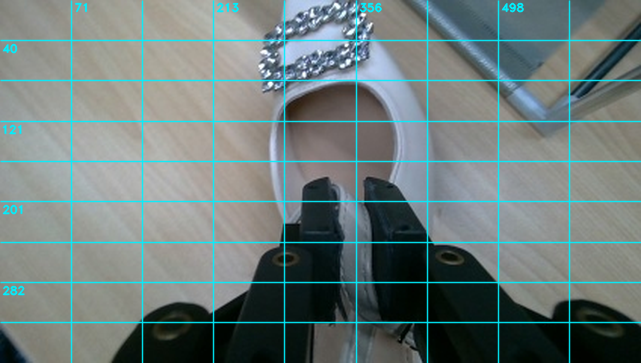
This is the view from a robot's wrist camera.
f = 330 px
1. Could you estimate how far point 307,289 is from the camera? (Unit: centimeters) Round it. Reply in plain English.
About 6cm.
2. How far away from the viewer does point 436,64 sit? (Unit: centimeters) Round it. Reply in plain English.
Its depth is about 21cm.
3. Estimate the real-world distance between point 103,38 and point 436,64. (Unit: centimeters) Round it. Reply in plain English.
Estimated: 21cm.
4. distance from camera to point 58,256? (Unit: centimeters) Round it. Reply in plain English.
Somewhere near 18cm.
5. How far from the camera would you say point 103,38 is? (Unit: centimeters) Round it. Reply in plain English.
About 21cm.
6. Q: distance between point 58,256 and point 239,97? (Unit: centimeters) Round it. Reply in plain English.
Roughly 14cm.
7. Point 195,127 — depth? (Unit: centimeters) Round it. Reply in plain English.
Approximately 20cm.
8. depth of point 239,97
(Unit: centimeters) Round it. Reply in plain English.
The camera is 20cm from point 239,97.
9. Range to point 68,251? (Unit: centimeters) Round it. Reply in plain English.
Point 68,251 sits about 18cm away.
